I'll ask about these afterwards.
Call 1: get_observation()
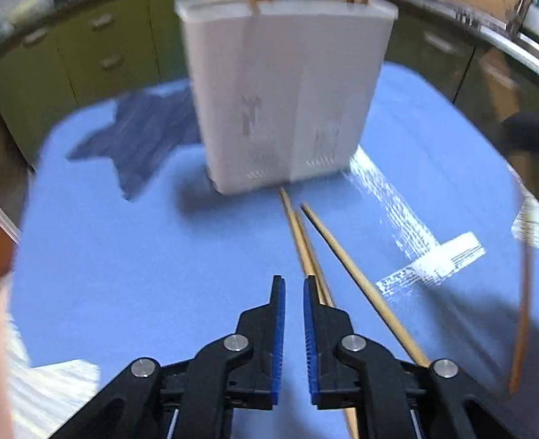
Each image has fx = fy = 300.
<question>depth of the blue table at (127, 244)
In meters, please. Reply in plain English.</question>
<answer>0.232 m, roughly.</answer>
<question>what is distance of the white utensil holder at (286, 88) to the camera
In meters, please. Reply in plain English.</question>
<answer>0.186 m or so.</answer>
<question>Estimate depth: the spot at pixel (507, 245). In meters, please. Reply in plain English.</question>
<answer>That's 0.226 m.</answer>
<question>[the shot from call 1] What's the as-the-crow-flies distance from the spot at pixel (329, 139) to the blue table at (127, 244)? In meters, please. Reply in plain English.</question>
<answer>Roughly 0.192 m in a straight line.</answer>
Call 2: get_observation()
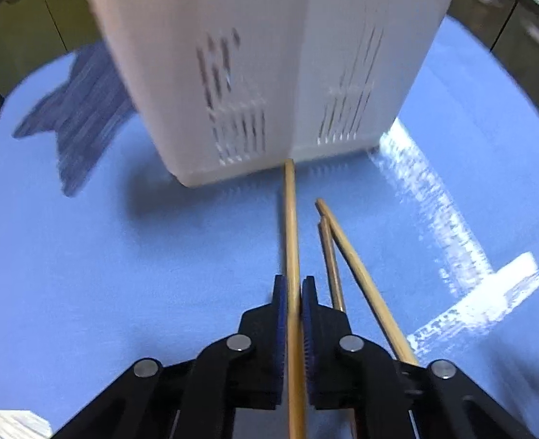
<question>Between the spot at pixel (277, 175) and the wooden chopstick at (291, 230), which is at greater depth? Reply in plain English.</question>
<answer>The spot at pixel (277, 175) lies farther out.</answer>
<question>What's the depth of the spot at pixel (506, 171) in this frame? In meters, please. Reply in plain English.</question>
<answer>Roughly 0.177 m from the viewpoint.</answer>
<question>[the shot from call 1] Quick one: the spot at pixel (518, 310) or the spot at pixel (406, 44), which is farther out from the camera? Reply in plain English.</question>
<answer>The spot at pixel (406, 44) is the more distant one.</answer>
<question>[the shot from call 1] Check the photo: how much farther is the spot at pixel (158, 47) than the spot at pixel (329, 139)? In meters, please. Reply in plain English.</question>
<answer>Close to 1.036 m.</answer>
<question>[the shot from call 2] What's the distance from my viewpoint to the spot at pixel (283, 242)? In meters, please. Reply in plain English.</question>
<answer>The spot at pixel (283, 242) sits about 0.157 m away.</answer>
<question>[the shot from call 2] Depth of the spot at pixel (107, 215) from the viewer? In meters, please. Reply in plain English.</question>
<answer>Estimated at 0.165 m.</answer>
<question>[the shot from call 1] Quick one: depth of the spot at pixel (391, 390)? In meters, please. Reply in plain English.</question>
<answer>0.060 m or so.</answer>
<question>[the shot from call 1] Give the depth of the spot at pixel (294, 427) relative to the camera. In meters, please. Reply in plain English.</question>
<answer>The depth is 0.153 m.</answer>
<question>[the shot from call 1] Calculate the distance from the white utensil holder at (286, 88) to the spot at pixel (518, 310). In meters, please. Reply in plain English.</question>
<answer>That's roughly 0.271 m.</answer>
